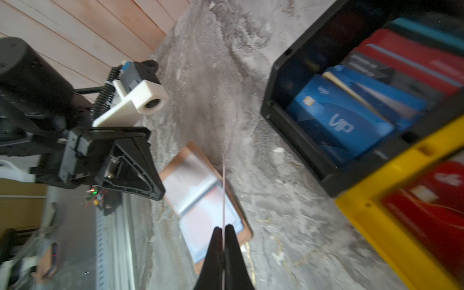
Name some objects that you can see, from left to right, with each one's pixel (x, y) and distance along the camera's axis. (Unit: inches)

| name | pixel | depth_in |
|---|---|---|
| white card | [191, 180] | 10.5 |
| white card | [197, 225] | 9.5 |
| black plastic bin | [343, 26] | 6.2 |
| blue card | [344, 128] | 6.6 |
| blue card | [401, 108] | 5.7 |

